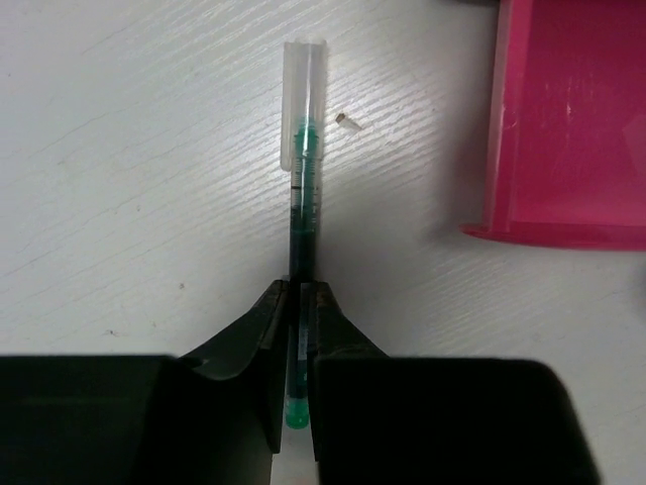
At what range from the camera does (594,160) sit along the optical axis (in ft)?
0.417

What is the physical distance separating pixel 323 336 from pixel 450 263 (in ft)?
0.245

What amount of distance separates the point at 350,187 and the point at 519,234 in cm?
6.0

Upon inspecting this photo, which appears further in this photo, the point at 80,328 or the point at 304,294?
the point at 80,328

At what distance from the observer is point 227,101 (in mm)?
144

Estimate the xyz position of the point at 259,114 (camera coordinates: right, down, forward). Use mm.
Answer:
(-20, -48, 144)

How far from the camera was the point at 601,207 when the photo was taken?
0.133 meters

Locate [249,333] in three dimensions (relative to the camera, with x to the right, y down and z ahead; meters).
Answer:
(-0.015, 0.020, 0.093)

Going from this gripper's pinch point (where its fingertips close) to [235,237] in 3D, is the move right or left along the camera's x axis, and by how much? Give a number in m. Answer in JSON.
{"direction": "left", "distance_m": 0.025}

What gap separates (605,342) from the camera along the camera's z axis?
5.75 inches

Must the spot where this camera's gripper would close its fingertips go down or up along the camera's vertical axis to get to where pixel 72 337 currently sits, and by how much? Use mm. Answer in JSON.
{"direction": "down", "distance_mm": 22}

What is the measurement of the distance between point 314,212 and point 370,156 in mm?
29

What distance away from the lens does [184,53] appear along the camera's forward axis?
14.3cm

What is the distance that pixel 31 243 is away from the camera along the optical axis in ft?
0.523

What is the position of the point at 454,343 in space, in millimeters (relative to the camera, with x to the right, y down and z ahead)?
(53, 37, 151)

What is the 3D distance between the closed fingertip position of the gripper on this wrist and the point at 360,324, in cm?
2.7

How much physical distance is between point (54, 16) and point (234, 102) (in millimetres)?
75

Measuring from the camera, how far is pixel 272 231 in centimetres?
15.0

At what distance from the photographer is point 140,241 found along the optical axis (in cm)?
15.5

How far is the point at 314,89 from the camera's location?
138 mm

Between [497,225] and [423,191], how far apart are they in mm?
46

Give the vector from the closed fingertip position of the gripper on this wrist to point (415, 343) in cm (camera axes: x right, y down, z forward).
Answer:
(4.4, 2.0, 0.3)

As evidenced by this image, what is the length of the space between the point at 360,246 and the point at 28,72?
0.142m

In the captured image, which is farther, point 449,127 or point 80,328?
point 80,328
